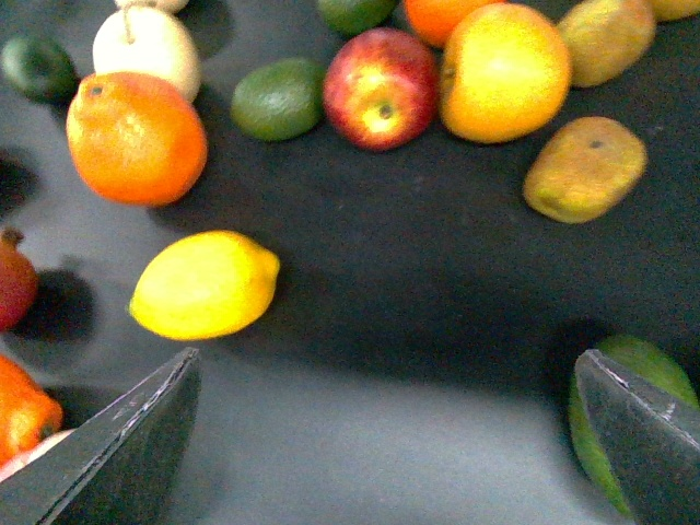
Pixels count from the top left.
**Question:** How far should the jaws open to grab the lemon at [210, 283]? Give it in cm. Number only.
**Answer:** 7.7

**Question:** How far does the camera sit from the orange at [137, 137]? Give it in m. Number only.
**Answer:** 0.296

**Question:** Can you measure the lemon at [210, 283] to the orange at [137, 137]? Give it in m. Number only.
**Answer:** 0.123

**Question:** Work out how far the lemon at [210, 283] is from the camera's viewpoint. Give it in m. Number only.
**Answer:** 0.260

